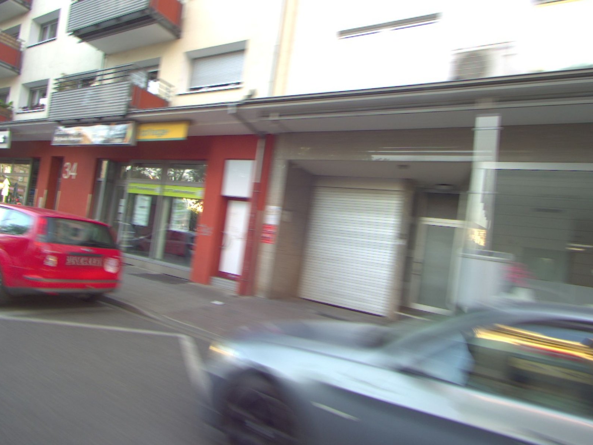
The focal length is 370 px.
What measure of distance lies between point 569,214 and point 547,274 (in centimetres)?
165

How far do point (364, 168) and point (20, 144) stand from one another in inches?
581

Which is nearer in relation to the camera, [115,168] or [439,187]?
[439,187]

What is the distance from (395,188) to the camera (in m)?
8.98

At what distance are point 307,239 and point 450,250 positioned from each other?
11.8ft

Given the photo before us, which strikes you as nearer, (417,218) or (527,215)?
(417,218)

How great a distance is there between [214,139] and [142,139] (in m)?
1.93

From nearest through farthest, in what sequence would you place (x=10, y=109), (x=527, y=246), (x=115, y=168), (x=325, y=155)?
(x=325, y=155) < (x=527, y=246) < (x=115, y=168) < (x=10, y=109)

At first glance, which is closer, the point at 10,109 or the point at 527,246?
the point at 527,246

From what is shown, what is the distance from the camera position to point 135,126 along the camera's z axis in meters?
9.62

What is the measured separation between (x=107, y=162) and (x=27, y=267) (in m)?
8.06

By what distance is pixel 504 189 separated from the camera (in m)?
8.10

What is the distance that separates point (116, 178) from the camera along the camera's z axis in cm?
1243

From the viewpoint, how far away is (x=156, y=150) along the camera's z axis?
10.8 meters

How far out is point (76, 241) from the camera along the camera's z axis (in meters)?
5.87

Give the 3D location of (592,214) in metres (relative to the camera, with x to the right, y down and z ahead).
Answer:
(7.35, -0.19, 9.42)

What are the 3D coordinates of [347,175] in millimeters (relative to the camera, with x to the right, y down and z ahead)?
(1276, -1144, 9332)

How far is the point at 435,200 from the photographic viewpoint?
959 centimetres

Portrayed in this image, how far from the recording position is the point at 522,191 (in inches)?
320

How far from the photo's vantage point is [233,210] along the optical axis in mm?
9570

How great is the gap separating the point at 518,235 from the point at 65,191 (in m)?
14.9

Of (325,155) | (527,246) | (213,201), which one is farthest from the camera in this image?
(527,246)

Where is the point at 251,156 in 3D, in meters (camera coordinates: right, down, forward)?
(-1.13, -1.56, 9.05)
